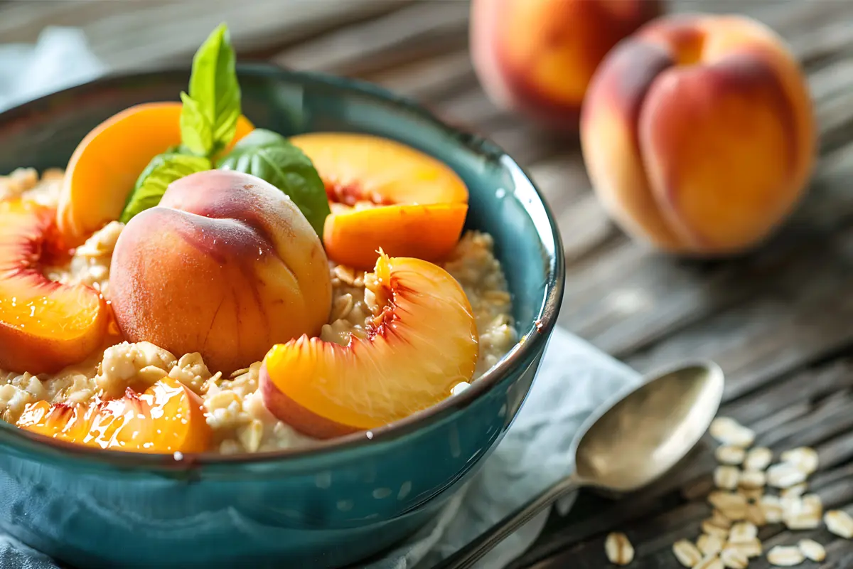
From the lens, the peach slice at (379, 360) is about 354 mm away.
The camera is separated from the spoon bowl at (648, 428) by 432 mm.
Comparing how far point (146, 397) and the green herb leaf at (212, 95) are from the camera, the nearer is point (146, 397).
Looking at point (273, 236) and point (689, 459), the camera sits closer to point (273, 236).
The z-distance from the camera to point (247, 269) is 362 mm.
